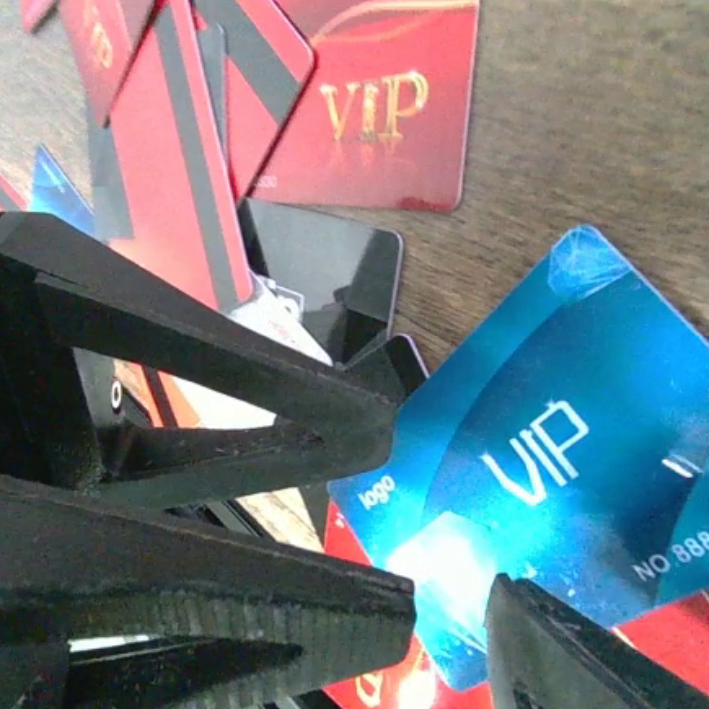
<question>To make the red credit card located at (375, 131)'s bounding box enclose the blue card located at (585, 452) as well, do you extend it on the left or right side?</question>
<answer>right</answer>
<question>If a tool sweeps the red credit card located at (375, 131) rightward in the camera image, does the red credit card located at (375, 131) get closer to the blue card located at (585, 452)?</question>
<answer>yes</answer>
